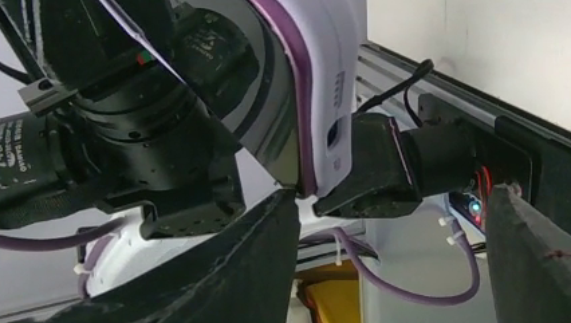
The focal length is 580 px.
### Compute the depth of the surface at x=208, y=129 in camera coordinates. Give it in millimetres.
330 millimetres

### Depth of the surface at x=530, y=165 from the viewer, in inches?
16.6 inches

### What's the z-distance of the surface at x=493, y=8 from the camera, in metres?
0.443 metres

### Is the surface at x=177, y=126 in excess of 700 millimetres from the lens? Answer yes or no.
No

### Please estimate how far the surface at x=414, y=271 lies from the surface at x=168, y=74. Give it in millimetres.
496 millimetres

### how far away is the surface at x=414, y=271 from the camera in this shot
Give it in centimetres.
69.4 centimetres

